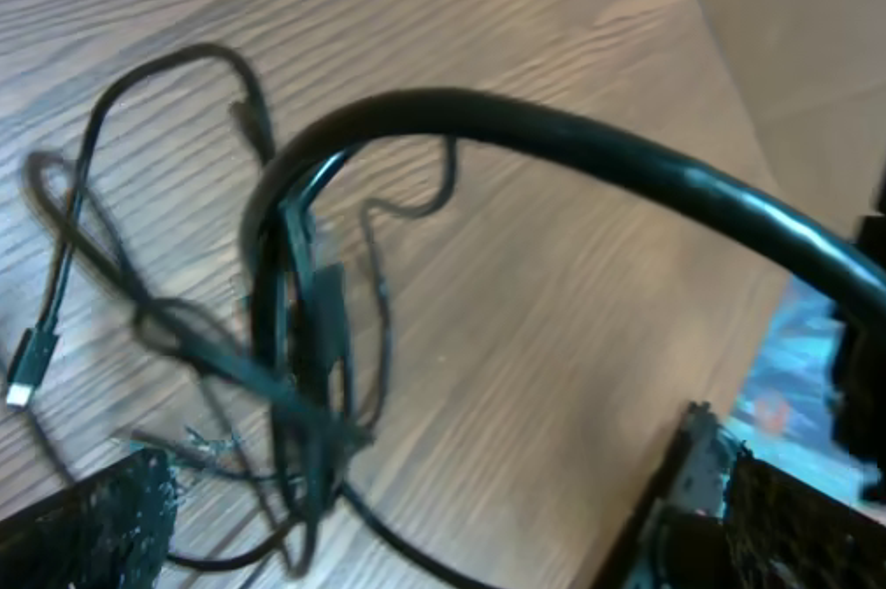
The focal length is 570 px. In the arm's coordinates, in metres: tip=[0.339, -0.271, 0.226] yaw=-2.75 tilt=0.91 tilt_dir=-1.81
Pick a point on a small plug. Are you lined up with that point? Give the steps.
Small plug: pixel (32, 354)
Going straight down, the gripper lands at: (159, 433)
Offset right in the picture ≈ -0.056 m
Offset up in the picture ≈ 0.034 m
Picture right, in the arm's axes = (cos(yaw), sin(yaw)) = (cos(-2.75), sin(-2.75)) = (-0.924, -0.382)
Picture up, in the arm's axes = (-sin(yaw), cos(yaw)) = (0.382, -0.924)
Move = offset right * picture right + offset up * picture up = -0.056 * (-0.924, -0.382) + 0.034 * (0.382, -0.924) = (0.065, -0.010) m
New position = tip + move = (0.339, -0.271) + (0.065, -0.010) = (0.404, -0.281) m
Distance to move = sqrt(0.065^2 + (-0.010)^2) = 0.066 m
Lined up (within 0.02 m)? 0.066 >= 0.02, so no
